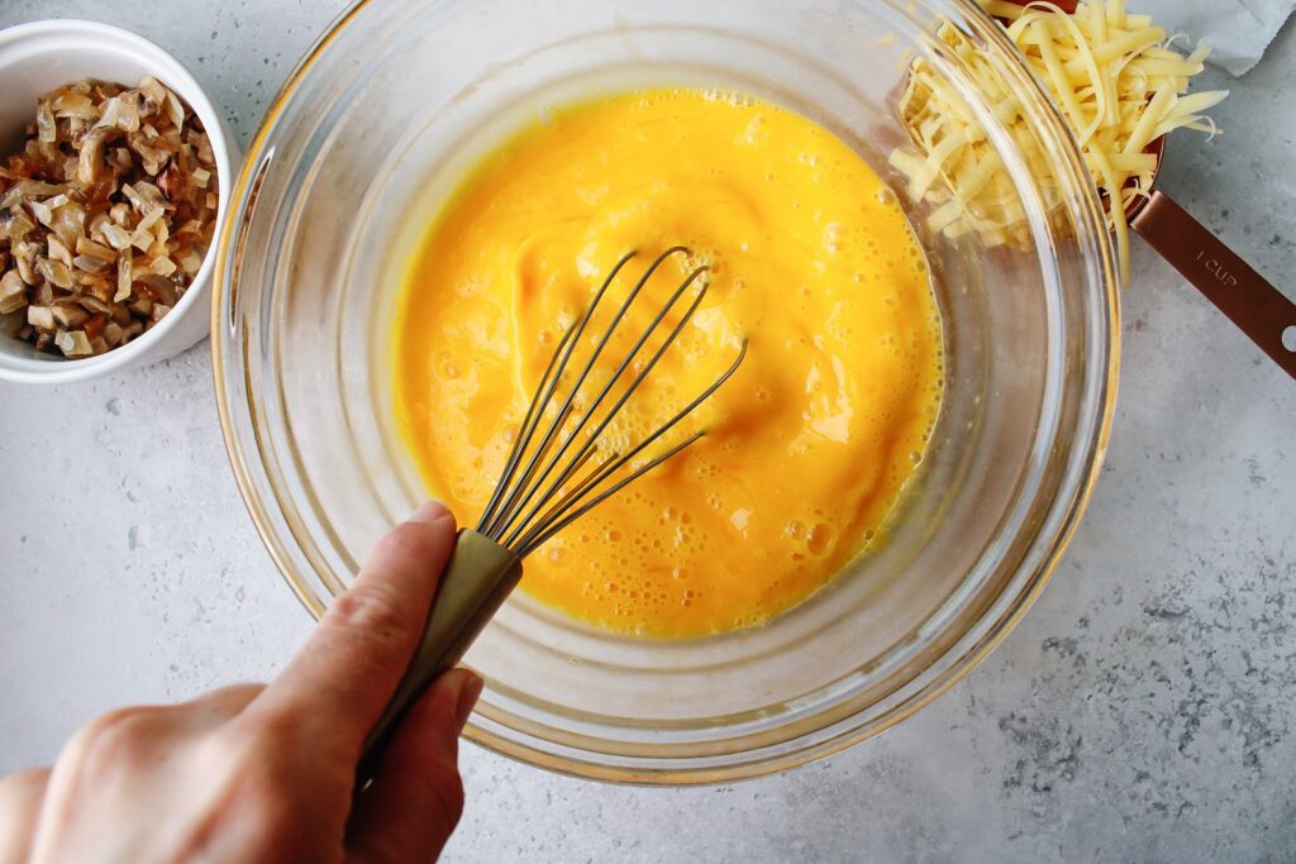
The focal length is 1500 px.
lens-to-whisk handle located at (447, 630) distance (centimeters) ... 34.7
